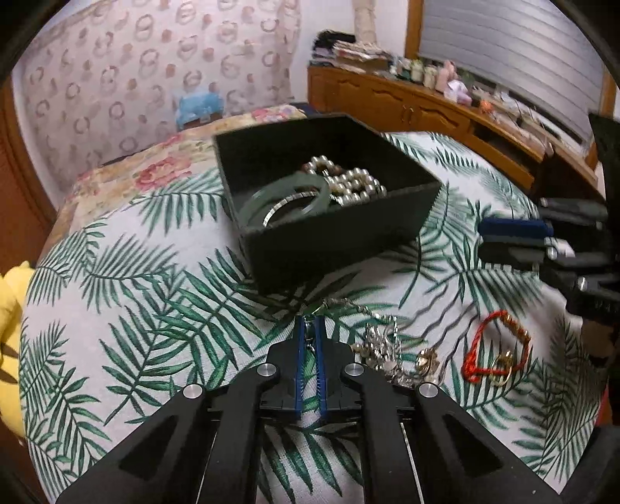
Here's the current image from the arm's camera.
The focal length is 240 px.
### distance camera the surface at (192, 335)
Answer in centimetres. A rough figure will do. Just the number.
13

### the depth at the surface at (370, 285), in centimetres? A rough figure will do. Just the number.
15

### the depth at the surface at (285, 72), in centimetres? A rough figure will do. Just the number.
152

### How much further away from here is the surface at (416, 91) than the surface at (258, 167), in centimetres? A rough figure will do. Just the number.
78

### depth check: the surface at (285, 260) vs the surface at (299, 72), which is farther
surface at (299, 72)

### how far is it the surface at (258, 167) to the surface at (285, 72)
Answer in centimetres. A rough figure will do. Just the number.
203

